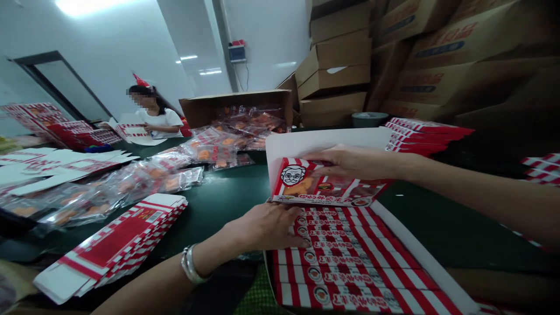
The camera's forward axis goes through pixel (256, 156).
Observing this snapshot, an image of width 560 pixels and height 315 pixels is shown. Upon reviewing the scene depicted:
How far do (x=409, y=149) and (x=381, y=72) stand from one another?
1026mm

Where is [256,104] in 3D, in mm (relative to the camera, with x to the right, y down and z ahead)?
(2, -571, 1130)

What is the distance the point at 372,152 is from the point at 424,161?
4.9 centimetres

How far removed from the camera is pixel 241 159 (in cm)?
75.4

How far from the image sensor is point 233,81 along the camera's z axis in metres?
1.733

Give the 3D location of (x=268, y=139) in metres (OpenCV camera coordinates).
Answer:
(0.021, -0.039, 0.246)

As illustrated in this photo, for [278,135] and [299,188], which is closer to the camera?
[278,135]

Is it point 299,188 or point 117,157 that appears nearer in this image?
point 299,188

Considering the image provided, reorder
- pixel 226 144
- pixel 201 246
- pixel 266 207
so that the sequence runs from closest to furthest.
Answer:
1. pixel 201 246
2. pixel 266 207
3. pixel 226 144

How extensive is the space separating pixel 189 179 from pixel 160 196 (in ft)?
0.443

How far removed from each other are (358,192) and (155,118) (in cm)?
168.9

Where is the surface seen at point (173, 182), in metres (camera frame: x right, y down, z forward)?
(-0.361, 0.146, 0.595)

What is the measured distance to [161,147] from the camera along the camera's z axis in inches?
52.74

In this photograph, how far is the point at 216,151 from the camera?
76.4 centimetres

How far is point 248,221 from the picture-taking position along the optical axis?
21.2 centimetres

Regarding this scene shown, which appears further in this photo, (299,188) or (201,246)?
(299,188)

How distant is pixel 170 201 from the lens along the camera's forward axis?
1.502 feet

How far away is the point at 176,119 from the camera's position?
1.434 m

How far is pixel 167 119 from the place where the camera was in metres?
1.371

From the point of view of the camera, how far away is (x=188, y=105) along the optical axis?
0.811 m

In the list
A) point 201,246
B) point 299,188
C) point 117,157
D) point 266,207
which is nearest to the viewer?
point 201,246

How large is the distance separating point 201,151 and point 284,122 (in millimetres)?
644

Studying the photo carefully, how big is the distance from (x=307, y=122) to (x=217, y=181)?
1196 millimetres
